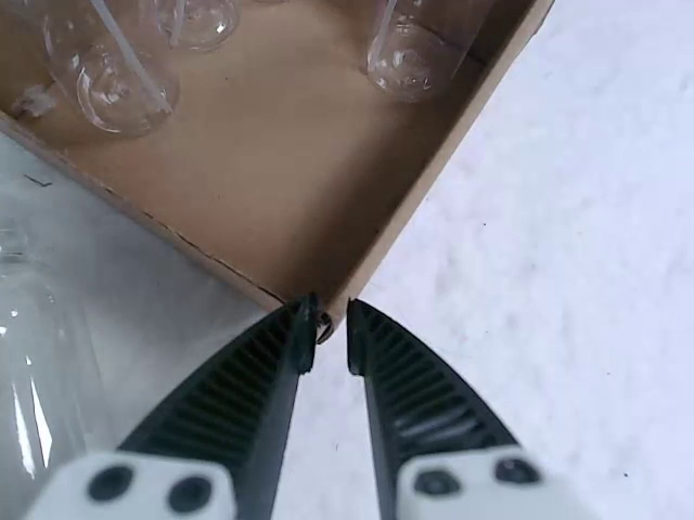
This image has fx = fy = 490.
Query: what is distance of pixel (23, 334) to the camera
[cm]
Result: 17.7 centimeters.
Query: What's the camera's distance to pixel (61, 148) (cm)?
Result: 19.7 centimeters.
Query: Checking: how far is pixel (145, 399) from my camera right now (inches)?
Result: 6.9 inches.
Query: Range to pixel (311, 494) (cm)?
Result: 17.5 centimeters.
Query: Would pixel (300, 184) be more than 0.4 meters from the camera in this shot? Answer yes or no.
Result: No.
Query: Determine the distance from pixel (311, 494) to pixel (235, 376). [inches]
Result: 3.5 inches.
